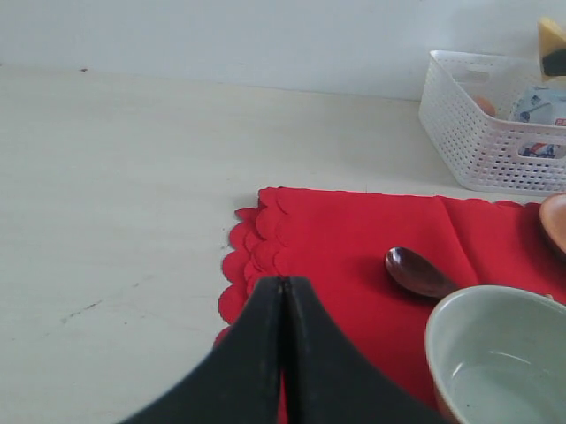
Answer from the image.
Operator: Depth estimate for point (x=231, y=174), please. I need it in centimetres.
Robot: 46.9
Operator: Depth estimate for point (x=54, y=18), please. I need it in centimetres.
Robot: 61.1
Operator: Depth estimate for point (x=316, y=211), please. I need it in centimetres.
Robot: 41.8
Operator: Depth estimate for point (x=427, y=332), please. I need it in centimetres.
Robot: 25.2
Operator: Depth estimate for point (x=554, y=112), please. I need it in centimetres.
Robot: 44.6
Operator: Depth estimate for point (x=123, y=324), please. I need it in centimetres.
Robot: 30.5
